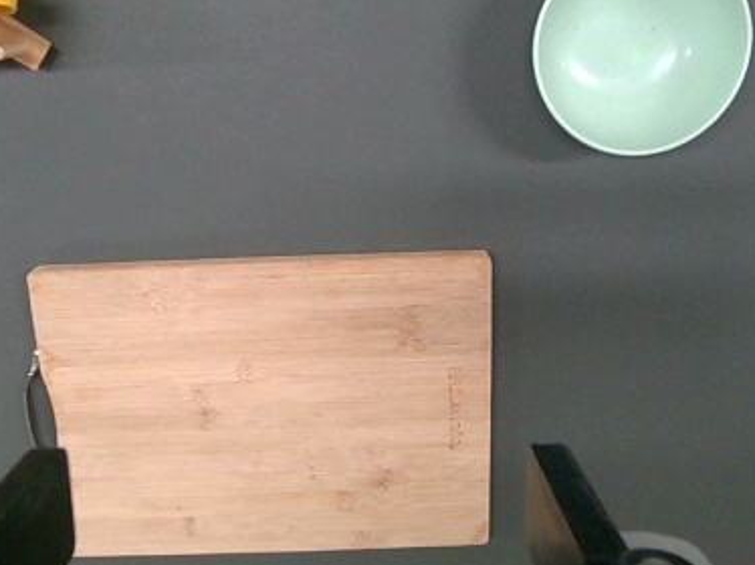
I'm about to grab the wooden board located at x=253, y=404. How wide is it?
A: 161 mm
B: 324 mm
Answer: B
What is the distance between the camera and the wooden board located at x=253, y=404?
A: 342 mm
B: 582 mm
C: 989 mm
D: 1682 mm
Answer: B
